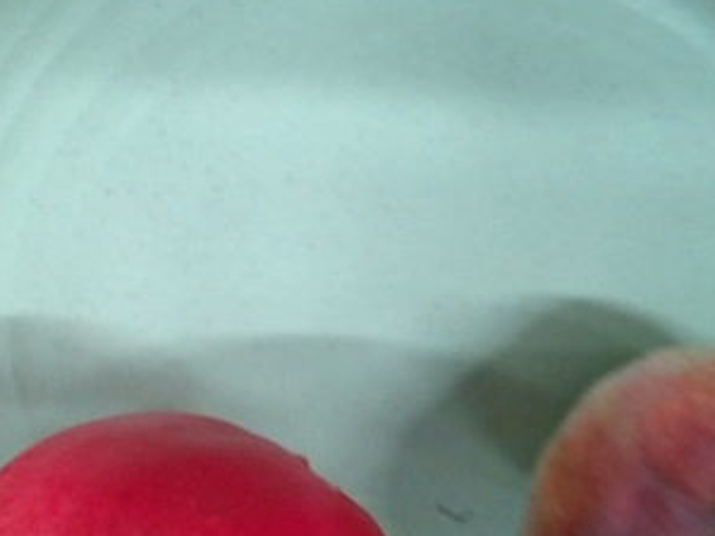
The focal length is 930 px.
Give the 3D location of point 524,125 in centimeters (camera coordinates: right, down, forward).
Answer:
(2.8, -2.4, 16.8)

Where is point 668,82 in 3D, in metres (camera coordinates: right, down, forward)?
(0.052, -0.031, 0.168)

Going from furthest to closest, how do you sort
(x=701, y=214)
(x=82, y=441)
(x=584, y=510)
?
1. (x=701, y=214)
2. (x=584, y=510)
3. (x=82, y=441)

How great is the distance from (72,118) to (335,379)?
72 millimetres

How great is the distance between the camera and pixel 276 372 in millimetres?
181

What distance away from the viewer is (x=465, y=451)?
0.646ft

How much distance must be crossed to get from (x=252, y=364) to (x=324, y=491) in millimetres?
44

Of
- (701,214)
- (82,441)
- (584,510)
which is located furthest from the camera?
(701,214)

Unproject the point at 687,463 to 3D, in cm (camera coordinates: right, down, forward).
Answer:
(5.2, 3.1, 15.3)

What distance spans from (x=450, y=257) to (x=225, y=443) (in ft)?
0.195

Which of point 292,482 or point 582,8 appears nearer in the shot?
point 292,482

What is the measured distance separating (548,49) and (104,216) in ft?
0.267

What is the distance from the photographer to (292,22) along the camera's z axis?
153 mm

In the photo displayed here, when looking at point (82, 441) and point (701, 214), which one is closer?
point (82, 441)

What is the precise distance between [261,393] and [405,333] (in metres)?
0.031

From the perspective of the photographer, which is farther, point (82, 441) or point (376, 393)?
point (376, 393)

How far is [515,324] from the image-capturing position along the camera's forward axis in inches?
7.30

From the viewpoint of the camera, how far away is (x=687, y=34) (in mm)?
164

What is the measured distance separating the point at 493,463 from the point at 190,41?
0.353 ft

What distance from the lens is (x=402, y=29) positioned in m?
0.157

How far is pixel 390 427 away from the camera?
0.191m

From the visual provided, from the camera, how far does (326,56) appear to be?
0.513 feet

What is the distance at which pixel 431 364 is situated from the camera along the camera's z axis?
0.187 metres
